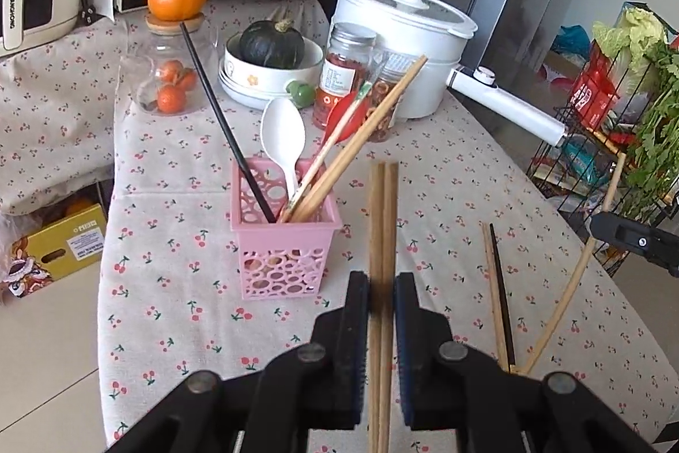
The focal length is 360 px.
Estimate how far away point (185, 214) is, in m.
0.319
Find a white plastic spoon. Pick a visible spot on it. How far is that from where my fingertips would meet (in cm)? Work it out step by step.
Where the fingertips would meet: at (379, 286), depth ≈ 13.1 cm
White plastic spoon: at (282, 123), depth ≈ 26.3 cm
Ahead = object depth - fingertip depth = 26.3 - 13.1 = 13.2 cm
Right of the fingertips ≈ -7.5 cm
Down from the fingertips ≈ -8.9 cm
Straight-line distance = √(ahead² + right² + down²) = √(13.2² + (-7.5)² + (-8.9)²) = 17.6 cm
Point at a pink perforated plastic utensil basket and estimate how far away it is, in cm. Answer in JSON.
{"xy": [282, 259], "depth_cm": 25.5}
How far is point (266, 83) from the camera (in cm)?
44.1
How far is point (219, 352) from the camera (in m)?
0.239
